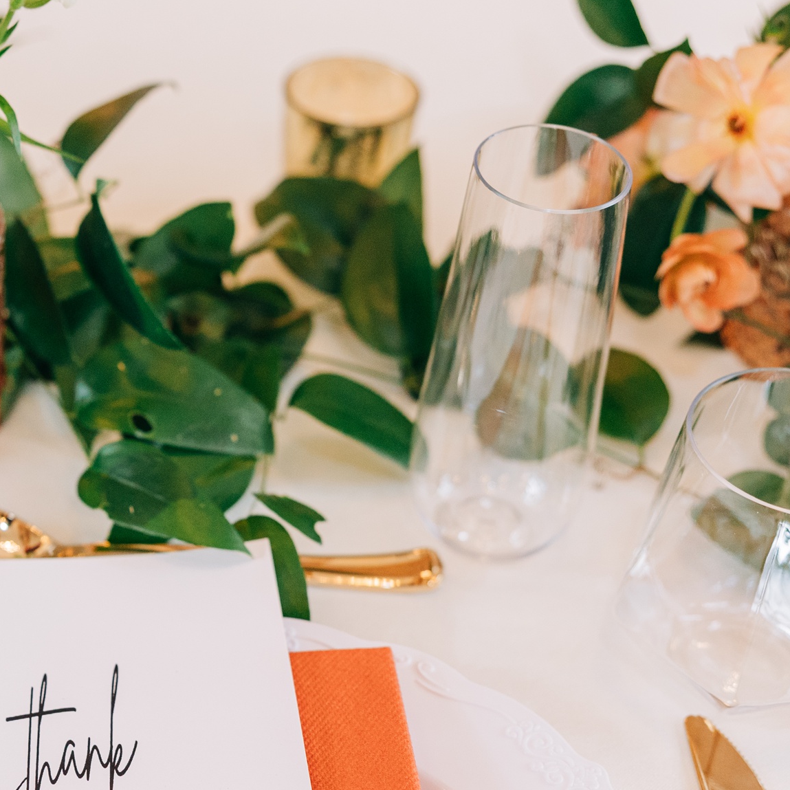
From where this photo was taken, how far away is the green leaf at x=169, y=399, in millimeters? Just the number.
619
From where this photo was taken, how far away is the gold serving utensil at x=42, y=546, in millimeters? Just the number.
607
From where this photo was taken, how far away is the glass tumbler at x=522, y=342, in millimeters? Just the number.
576
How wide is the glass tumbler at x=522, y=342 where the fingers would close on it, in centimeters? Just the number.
5.4
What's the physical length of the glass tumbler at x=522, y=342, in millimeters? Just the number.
135
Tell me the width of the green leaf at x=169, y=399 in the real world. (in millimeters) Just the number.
31
